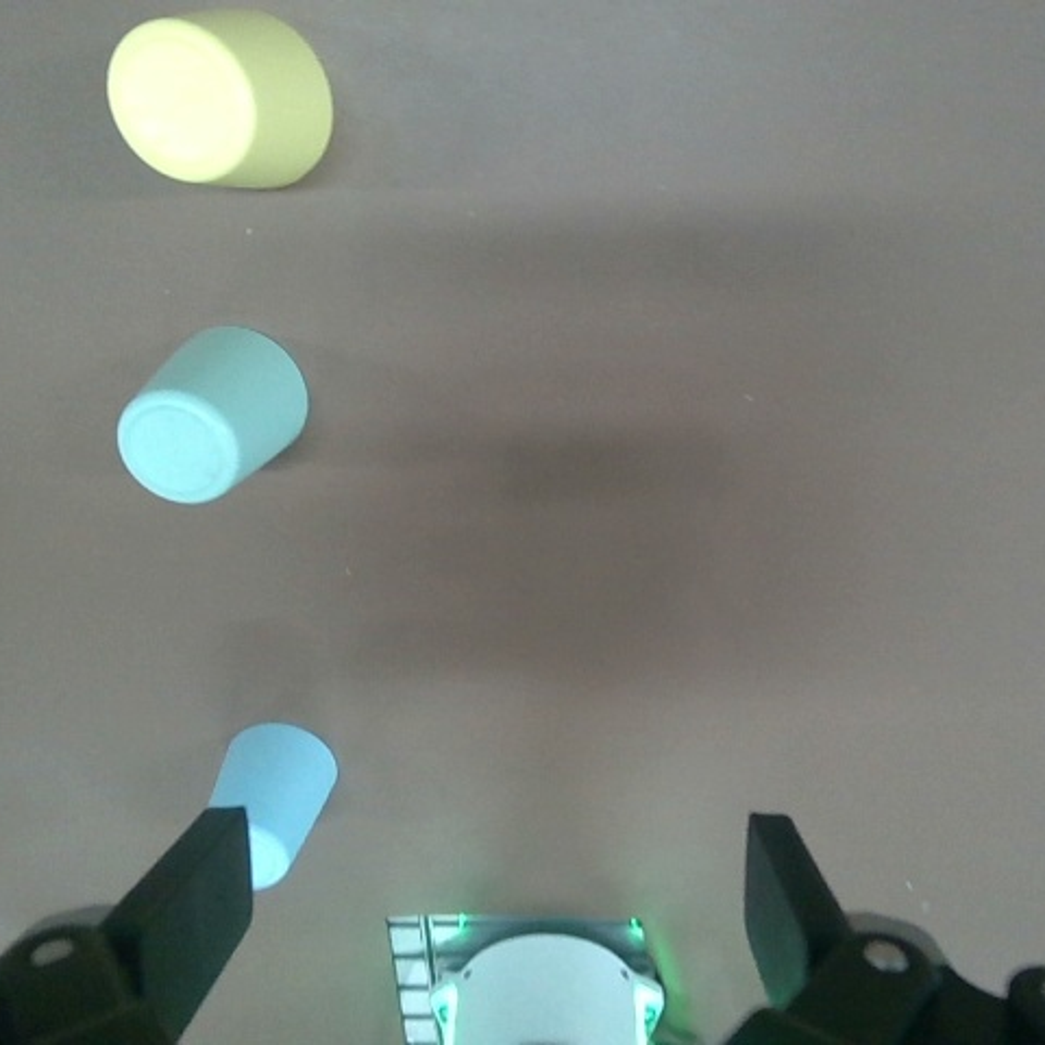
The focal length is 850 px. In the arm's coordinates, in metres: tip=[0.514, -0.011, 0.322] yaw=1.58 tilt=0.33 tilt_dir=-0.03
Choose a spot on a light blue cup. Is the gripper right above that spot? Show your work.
Light blue cup: at (225, 403)
Going straight down, the gripper lands at: (543, 379)
Offset right in the picture ≈ -0.147 m
Offset up in the picture ≈ 0.008 m, after correcting for the viewing angle (in raw pixels, the point is below the landing spot)
Picture right, in the arm's axes = (cos(yaw), sin(yaw)) = (cos(1.58), sin(1.58)) = (-0.009, 1.000)
Picture up, in the arm's axes = (-sin(yaw), cos(yaw)) = (-1.000, -0.009)
Move = offset right · picture right + offset up · picture up = -0.147 · (-0.009, 1.000) + 0.008 · (-1.000, -0.009) = (-0.007, -0.147) m
Goal = tip + move = (0.514, -0.011) + (-0.007, -0.147) = (0.507, -0.158) m
Length of the move = √((-0.007)² + (-0.147)²) = 0.147 m
Lined up (within 0.02 m)? 0.147 ≥ 0.02, so no
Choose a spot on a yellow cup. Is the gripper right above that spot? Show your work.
Yellow cup: at (220, 99)
Going straight down, the gripper lands at: (543, 379)
Offset right in the picture ≈ -0.120 m
Offset up in the picture ≈ 0.135 m
Picture right, in the arm's axes = (cos(yaw), sin(yaw)) = (cos(1.58), sin(1.58)) = (-0.009, 1.000)
Picture up, in the arm's axes = (-sin(yaw), cos(yaw)) = (-1.000, -0.009)
Move = offset right · picture right + offset up · picture up = -0.120 · (-0.009, 1.000) + 0.135 · (-1.000, -0.009) = (-0.134, -0.121) m
Goal = tip + move = (0.514, -0.011) + (-0.134, -0.121) = (0.380, -0.132) m
Length of the move = √((-0.134)² + (-0.121)²) = 0.181 m
Lined up (within 0.02 m)? 0.181 ≥ 0.02, so no
